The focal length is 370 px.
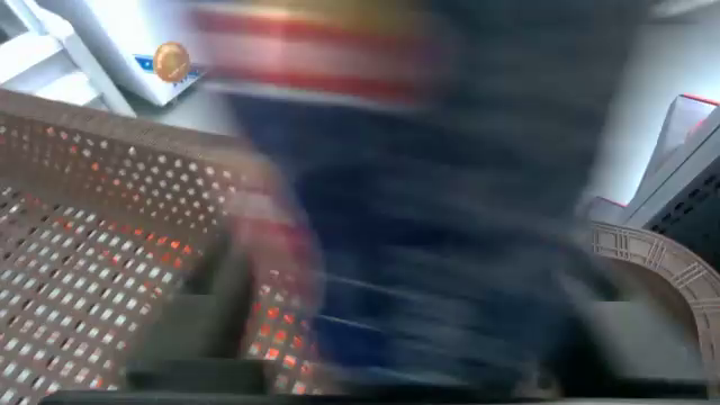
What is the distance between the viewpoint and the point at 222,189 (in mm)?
221

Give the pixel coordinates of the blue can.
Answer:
[451, 225]

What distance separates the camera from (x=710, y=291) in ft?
0.468
